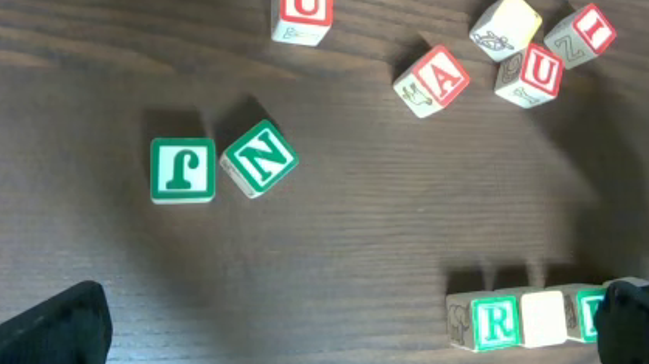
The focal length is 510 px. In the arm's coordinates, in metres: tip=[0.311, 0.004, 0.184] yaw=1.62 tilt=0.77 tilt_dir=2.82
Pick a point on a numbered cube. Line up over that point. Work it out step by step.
Numbered cube: pixel (181, 166)
Spot straight below the gripper: (230, 278)
Error right in the image ≈ -0.030 m
Error up in the image ≈ 0.054 m
Image right, in the arm's axes = (cos(yaw), sin(yaw)) = (cos(1.62), sin(1.62)) = (-0.049, 0.999)
Image up, in the arm's axes = (-sin(yaw), cos(yaw)) = (-0.999, -0.049)
Move = error right × image right + error up × image up = -0.030 × (-0.049, 0.999) + 0.054 × (-0.999, -0.049) = (-0.052, -0.033) m
Goal = tip + move = (0.311, 0.004) + (-0.052, -0.033) = (0.259, -0.029) m
Distance to move = √((-0.052)² + (-0.033)²) = 0.062 m
Already lined up (within 0.02 m)? 0.062 ≥ 0.02, so no
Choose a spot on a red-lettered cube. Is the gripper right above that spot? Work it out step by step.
Red-lettered cube: pixel (302, 3)
Spot straight below the gripper: (230, 278)
Error right in the image ≈ 0.026 m
Error up in the image ≈ 0.150 m
Image right, in the arm's axes = (cos(yaw), sin(yaw)) = (cos(1.62), sin(1.62)) = (-0.049, 0.999)
Image up, in the arm's axes = (-sin(yaw), cos(yaw)) = (-0.999, -0.049)
Move = error right × image right + error up × image up = 0.026 × (-0.049, 0.999) + 0.150 × (-0.999, -0.049) = (-0.151, 0.019) m
Goal = tip + move = (0.311, 0.004) + (-0.151, 0.019) = (0.160, 0.023) m
Distance to move = √((-0.151)² + 0.019²) = 0.152 m
Lined up (within 0.02 m)? 0.152 ≥ 0.02, so no
